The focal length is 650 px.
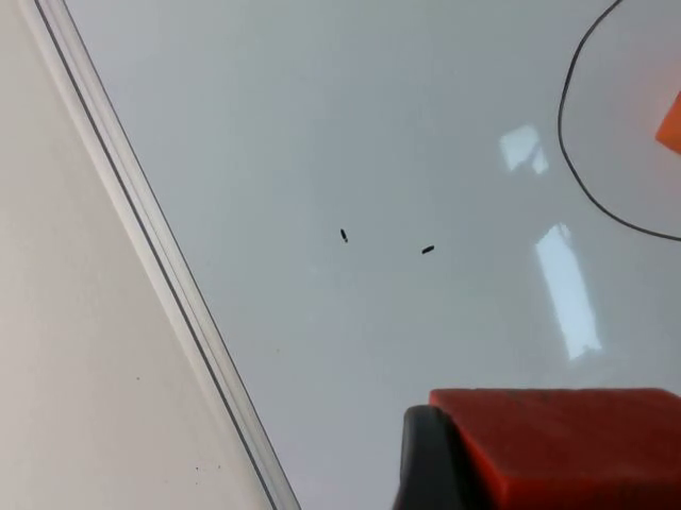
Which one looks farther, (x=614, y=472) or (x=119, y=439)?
(x=119, y=439)

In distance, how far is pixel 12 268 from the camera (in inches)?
11.45

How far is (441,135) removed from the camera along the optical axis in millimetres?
294

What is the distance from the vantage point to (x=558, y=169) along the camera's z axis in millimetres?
297

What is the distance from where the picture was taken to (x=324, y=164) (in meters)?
0.29

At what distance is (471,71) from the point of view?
29.3 cm

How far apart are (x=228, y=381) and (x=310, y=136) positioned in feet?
0.38

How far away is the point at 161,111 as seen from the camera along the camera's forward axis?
0.29m

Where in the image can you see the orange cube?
[670, 122]

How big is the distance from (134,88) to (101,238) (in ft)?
0.22

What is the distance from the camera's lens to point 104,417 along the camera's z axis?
296 millimetres

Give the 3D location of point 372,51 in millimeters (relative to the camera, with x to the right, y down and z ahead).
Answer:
(13, -96, 291)

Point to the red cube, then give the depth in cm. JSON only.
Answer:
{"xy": [575, 446], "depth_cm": 10.6}

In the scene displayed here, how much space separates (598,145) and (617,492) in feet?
0.77

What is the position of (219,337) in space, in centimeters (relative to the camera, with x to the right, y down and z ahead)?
(-5.6, 3.2, 29.5)

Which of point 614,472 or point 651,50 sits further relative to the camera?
point 651,50

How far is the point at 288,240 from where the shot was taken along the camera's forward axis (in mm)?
293

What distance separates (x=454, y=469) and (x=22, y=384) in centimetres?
26.0
